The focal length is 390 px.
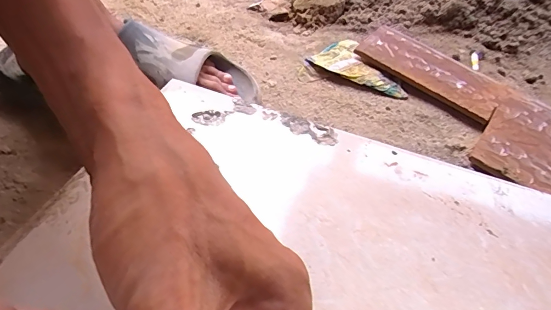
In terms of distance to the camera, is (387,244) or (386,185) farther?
(386,185)

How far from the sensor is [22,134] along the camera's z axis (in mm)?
402

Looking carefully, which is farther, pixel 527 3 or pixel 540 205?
pixel 527 3

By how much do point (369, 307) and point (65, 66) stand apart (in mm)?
213

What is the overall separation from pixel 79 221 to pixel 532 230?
0.32 metres

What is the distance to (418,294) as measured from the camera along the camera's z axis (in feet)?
0.80

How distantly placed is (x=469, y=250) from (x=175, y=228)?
0.722 feet

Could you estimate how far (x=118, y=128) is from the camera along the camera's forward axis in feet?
0.48

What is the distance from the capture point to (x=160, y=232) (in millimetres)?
131

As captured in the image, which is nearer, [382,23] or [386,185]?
[386,185]

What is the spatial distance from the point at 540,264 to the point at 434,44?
41.3cm

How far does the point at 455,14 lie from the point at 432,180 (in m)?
0.41

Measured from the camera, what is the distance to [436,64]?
20.93 inches

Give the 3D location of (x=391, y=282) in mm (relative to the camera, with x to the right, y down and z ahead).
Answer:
(73, 81, 247)

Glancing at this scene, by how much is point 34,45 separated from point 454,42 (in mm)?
580

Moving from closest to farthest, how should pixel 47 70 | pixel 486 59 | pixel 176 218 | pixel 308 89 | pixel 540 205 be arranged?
pixel 176 218
pixel 47 70
pixel 540 205
pixel 308 89
pixel 486 59

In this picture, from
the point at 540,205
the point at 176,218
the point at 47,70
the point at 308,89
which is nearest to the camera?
the point at 176,218

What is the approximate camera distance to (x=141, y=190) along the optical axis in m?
0.13

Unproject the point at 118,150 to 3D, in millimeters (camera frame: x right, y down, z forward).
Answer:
(-59, -2, 142)

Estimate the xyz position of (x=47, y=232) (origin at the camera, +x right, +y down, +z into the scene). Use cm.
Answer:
(-15.1, 5.1, 24.9)

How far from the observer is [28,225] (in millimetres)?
249

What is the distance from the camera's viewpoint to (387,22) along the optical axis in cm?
60.5

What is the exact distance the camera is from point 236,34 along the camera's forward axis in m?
0.57
